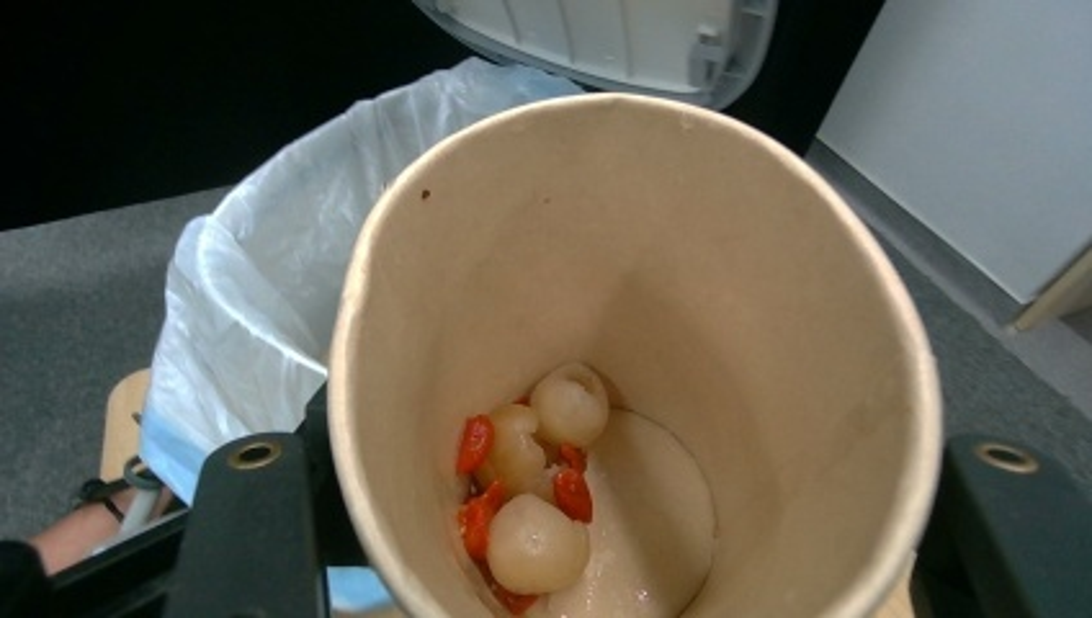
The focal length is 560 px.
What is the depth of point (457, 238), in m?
0.095
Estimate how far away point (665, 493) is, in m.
0.145
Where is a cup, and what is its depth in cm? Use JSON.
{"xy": [619, 320], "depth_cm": 14.5}
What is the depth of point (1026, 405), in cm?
120.3
